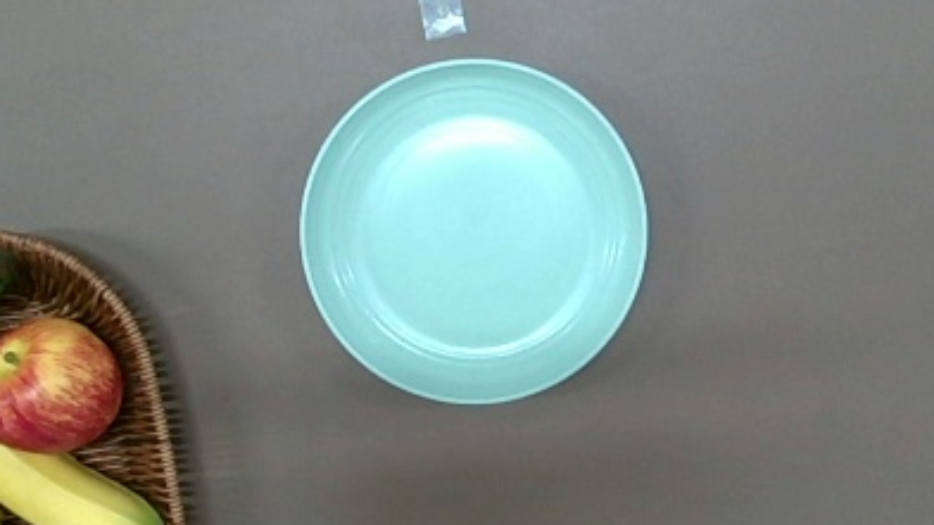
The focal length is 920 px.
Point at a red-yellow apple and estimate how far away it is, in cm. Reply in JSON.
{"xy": [46, 383], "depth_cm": 49.3}
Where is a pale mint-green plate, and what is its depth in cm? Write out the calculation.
Location: (474, 205)
Endpoints: (303, 231), (645, 231)
Size in the image = 645 − 303 = 342 px
True size ≈ 19.5 cm
Distance from the camera = focal length × true size / size in the image = 920 × 19.5 / 342 = 52.5 cm
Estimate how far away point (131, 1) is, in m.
0.535
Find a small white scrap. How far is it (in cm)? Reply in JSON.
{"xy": [440, 10], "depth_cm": 53.4}
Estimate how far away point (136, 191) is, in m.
0.546
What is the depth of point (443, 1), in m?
0.534
